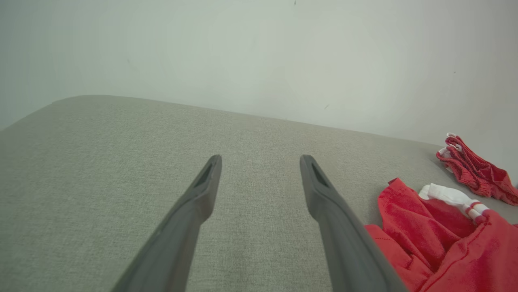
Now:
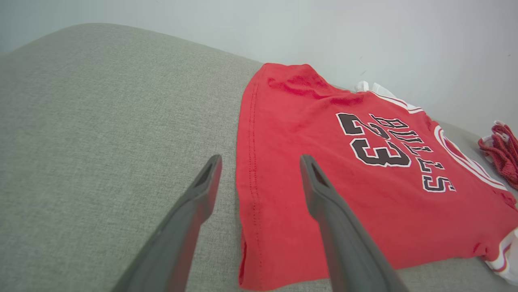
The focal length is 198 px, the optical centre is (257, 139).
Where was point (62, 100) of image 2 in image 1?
[41, 170]
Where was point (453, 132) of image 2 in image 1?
[413, 148]
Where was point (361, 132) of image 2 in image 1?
hidden
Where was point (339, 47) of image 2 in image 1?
[299, 88]
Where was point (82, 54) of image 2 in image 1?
[63, 127]
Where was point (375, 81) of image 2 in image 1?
[339, 111]
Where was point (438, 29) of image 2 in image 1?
[381, 61]
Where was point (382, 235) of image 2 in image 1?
hidden
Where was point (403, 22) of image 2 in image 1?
[349, 60]
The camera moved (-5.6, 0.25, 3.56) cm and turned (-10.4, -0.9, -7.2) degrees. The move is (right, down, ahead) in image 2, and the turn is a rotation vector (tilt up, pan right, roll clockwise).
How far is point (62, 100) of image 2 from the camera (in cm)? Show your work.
Same point in image 1: (41, 170)
Lens distortion: too large to triangulate
Estimated depth: about 17.7 cm
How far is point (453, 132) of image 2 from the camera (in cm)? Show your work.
Same point in image 1: (413, 148)
Lens distortion: too large to triangulate
Estimated depth: about 42.6 cm
